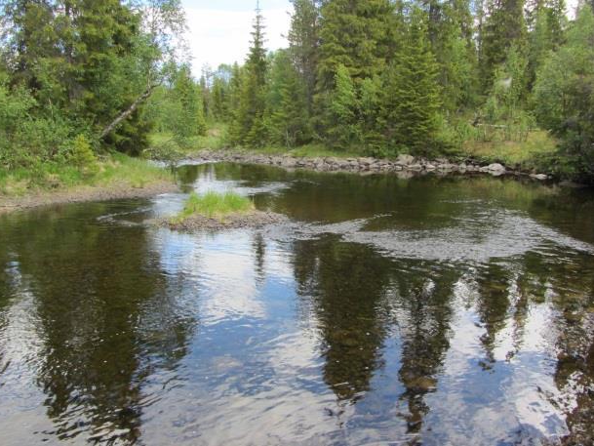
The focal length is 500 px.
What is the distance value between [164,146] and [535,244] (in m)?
29.6

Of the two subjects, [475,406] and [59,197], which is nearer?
[475,406]

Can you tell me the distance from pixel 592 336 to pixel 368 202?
19.5 metres

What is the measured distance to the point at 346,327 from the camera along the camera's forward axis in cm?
1117

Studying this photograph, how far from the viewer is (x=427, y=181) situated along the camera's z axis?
4128 cm

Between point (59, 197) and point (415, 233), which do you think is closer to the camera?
point (415, 233)

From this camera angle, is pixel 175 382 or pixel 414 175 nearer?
pixel 175 382

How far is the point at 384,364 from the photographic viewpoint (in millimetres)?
9399

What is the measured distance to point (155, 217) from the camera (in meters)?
23.8

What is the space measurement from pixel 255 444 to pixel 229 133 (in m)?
75.2

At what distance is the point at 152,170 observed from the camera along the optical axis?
3598 centimetres

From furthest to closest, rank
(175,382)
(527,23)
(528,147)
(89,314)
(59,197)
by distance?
(527,23), (528,147), (59,197), (89,314), (175,382)

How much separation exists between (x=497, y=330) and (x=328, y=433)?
542 centimetres

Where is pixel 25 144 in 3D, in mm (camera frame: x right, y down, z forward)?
(-15932, -4588, 29730)

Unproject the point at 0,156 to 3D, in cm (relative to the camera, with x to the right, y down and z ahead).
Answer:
(-1571, -352, 2685)

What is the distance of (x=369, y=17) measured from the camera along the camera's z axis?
5896 cm

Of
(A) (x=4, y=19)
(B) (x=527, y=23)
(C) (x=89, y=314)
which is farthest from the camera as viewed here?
(B) (x=527, y=23)

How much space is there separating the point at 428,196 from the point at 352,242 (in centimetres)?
1432

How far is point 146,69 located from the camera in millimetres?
36814

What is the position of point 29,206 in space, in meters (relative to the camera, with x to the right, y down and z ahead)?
(-13.81, -0.86, 26.15)

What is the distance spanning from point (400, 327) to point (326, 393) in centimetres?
326

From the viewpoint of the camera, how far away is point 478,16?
70.0 m

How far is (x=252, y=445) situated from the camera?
7186mm
